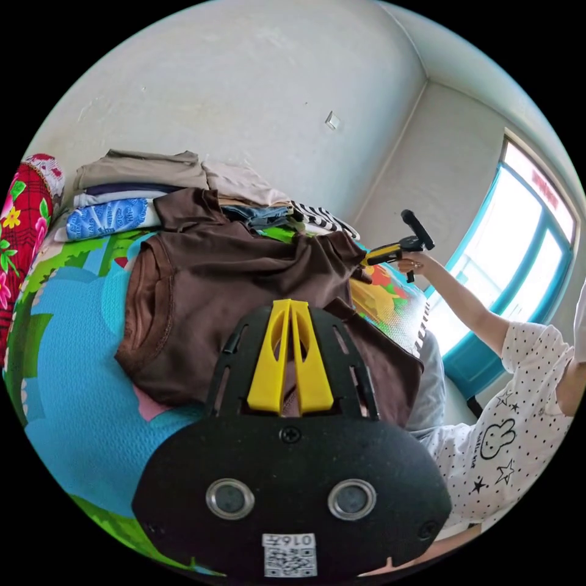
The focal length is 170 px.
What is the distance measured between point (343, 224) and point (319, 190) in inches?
21.94

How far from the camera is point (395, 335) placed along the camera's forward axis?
1.535 ft

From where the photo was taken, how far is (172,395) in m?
0.163

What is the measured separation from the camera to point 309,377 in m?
0.070

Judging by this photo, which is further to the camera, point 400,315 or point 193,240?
point 400,315

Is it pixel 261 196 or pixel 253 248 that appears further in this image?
pixel 261 196

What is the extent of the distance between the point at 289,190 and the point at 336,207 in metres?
0.761

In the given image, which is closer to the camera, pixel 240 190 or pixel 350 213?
pixel 240 190

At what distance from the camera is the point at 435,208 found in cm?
151.8

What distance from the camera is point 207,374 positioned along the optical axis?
0.690 ft

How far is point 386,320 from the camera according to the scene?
515 mm

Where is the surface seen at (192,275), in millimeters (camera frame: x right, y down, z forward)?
(-213, -47, 319)

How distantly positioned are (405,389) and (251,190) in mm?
847

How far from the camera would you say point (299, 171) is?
112.5cm

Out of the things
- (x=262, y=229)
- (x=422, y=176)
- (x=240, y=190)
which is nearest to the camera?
(x=240, y=190)

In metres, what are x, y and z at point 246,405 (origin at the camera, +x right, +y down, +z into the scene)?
(-0.020, 0.044, 0.061)

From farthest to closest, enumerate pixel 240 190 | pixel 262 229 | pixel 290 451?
1. pixel 262 229
2. pixel 240 190
3. pixel 290 451

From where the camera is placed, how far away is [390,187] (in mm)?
1807

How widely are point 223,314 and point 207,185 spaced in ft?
1.840

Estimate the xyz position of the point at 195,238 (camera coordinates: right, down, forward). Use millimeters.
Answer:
(-266, -159, 401)

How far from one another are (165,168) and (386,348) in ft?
2.974

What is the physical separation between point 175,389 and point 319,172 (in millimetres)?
1652

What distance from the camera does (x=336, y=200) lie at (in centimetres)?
166.9
